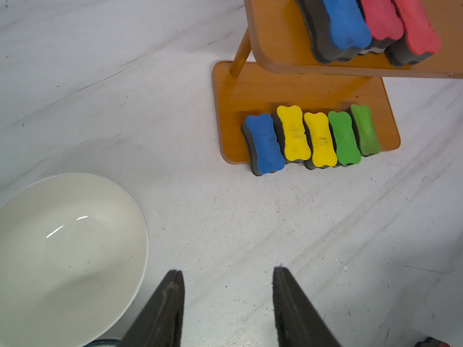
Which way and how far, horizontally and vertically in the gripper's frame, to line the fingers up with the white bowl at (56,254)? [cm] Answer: You'd move 16.2 cm to the left and 9.6 cm down.
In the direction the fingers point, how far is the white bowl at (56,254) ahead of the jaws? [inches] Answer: Around 3.6 in to go.
